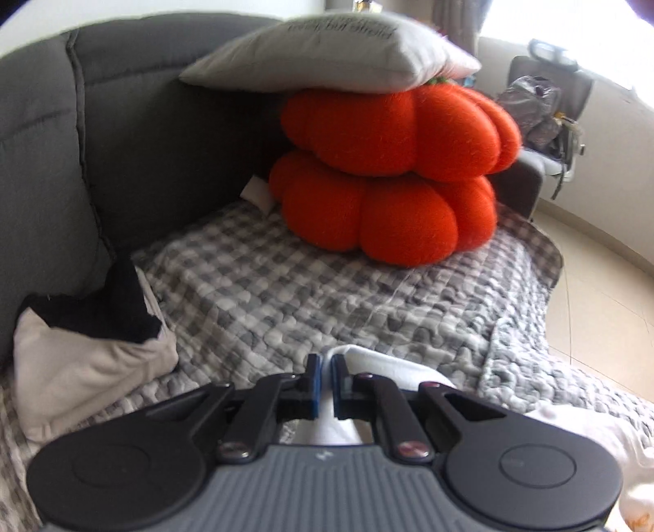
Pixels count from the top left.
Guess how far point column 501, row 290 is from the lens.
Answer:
Around 37.5 cm
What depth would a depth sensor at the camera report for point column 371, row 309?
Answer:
Around 31.9 cm
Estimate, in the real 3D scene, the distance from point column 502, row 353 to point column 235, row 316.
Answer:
Around 27.2 cm
